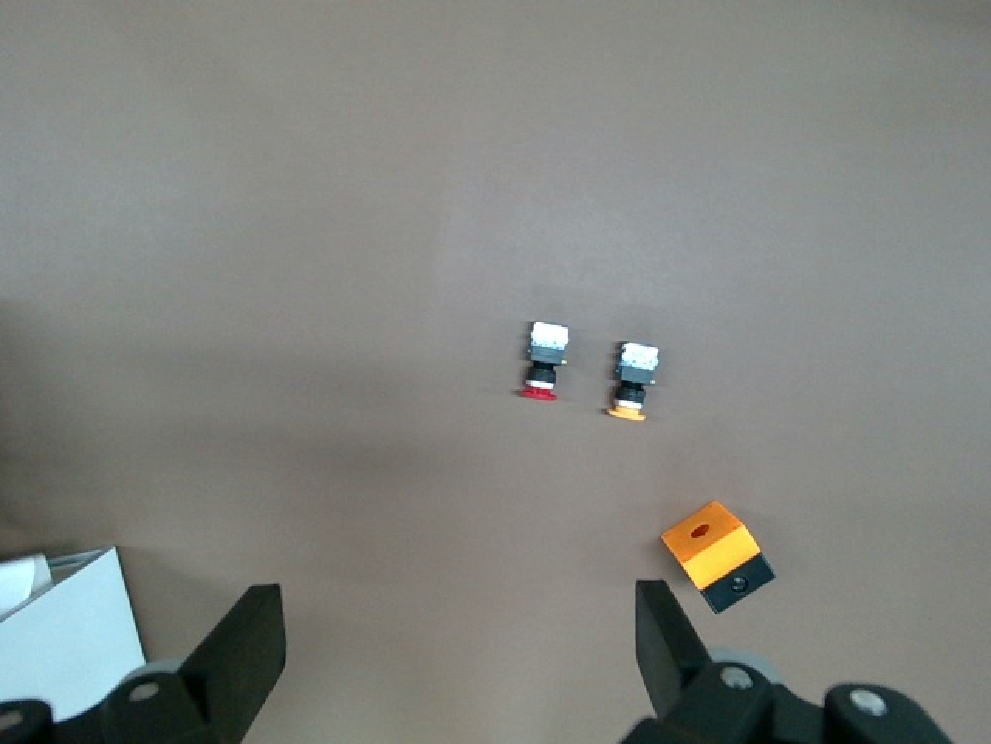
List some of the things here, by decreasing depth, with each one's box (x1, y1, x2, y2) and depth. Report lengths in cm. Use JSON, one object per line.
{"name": "orange and black block", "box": [661, 501, 774, 612], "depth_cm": 57.5}
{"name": "white box", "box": [0, 547, 146, 721], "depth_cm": 54.3}

